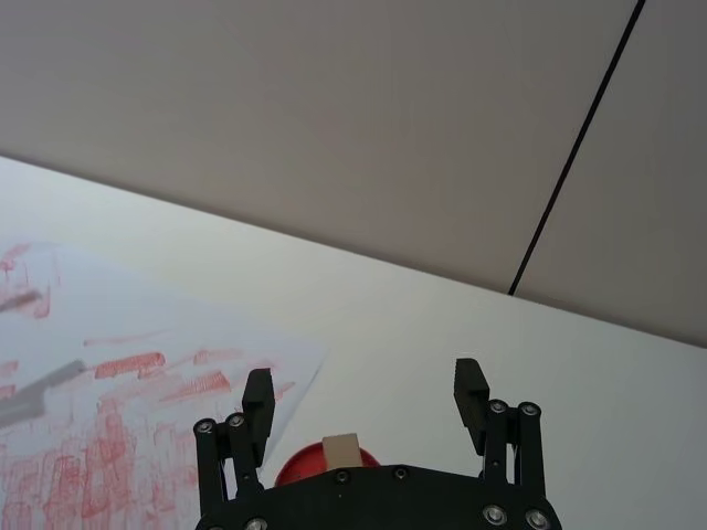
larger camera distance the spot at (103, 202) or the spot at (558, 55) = spot at (103, 202)
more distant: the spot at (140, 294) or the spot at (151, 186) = spot at (151, 186)
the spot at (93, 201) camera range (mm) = 431
